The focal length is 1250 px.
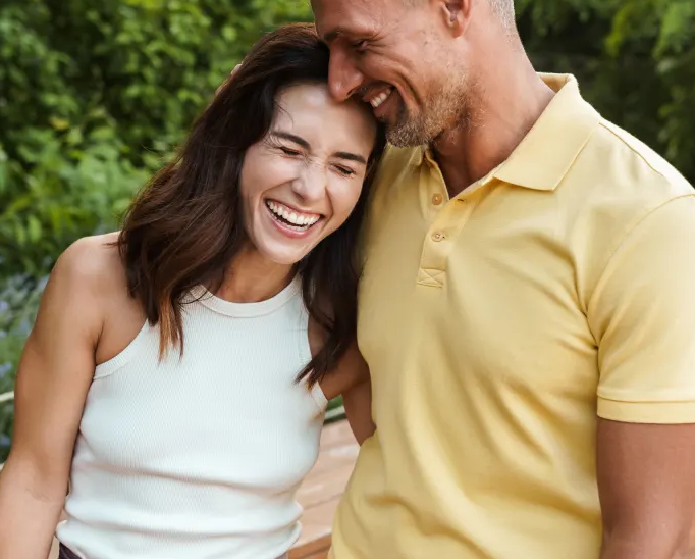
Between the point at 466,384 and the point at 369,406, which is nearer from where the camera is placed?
the point at 466,384

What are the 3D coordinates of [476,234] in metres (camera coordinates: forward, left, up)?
(1.72, -0.18, 0.06)

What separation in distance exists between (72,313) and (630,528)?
851mm

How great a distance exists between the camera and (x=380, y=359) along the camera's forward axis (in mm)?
1818

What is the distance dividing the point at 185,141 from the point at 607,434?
865 mm

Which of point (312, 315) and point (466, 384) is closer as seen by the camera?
point (466, 384)

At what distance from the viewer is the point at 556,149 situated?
1699mm

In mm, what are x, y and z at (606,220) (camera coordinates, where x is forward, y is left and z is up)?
(1584, -330, 75)

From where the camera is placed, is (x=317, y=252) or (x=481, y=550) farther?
(x=317, y=252)

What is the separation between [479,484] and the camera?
1718 mm

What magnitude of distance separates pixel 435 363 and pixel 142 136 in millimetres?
4979

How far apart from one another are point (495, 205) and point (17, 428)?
81cm

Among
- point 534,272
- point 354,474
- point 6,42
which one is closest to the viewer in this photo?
point 534,272

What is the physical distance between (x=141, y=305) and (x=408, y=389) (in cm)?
43

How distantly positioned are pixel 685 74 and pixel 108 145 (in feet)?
17.0

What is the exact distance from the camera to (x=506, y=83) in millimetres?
1800

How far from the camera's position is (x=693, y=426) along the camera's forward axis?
1.54 meters

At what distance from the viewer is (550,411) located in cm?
166

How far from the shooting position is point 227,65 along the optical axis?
21.5ft

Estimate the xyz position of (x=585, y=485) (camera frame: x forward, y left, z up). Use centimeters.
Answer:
(168, -32, -28)

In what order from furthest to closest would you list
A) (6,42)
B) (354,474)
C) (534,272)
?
(6,42)
(354,474)
(534,272)

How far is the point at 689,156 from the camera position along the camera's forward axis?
9826 mm

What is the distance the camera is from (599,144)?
5.53 feet
